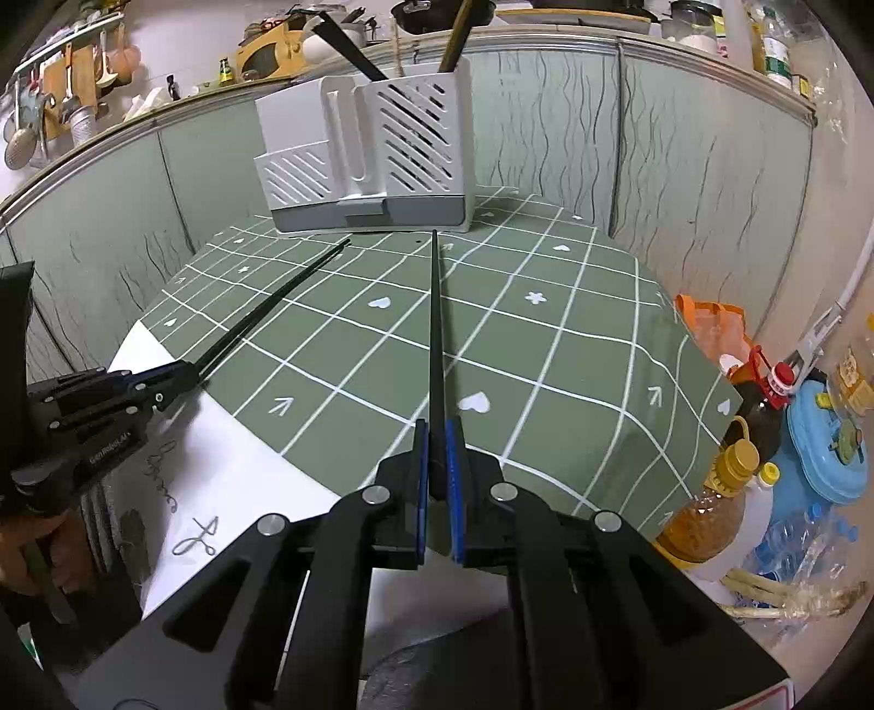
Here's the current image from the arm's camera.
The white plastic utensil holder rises 6.5 in from the tabletop.
